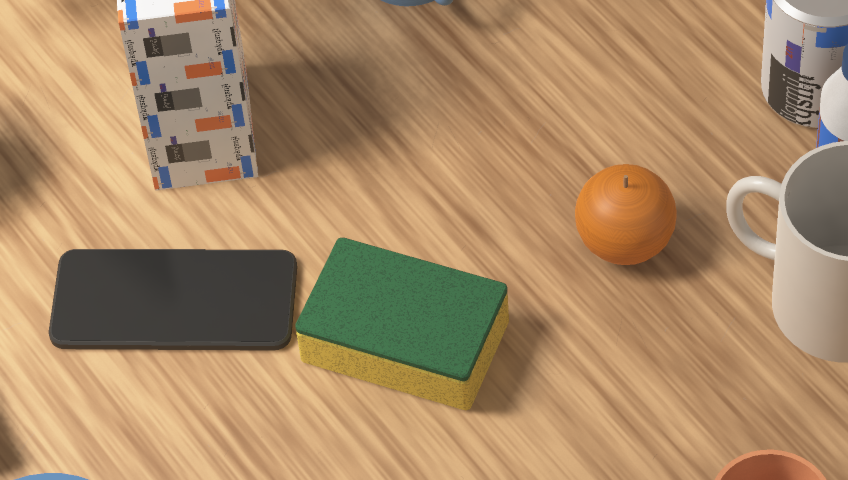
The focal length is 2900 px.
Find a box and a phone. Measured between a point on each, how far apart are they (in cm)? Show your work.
Box: pixel (190, 89), depth ≈ 180.1 cm
Phone: pixel (174, 299), depth ≈ 181.8 cm
Gap across the image ≈ 13.1 cm
Depth gap = 181.8 - 180.1 = 1.7 cm
Distance = √(gap across the image² + depth gap²) = √(13.1² + 1.7²) = 13.2 cm
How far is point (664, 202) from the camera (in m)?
1.79
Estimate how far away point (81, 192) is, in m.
1.88
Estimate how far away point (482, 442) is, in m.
1.75
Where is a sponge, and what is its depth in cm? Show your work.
Position in the image: (403, 323)
Opposite edges: (310, 295), (495, 349)
Size in pixels = √((495 - 310)² + (349 - 295)²) = 193 px
Actual size ≈ 11.8 cm
Depth = focal length · actual size / size in pixels = 2900 · 11.8 / 193 = 177.3 cm
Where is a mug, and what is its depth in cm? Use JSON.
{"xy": [798, 262], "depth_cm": 171.6}
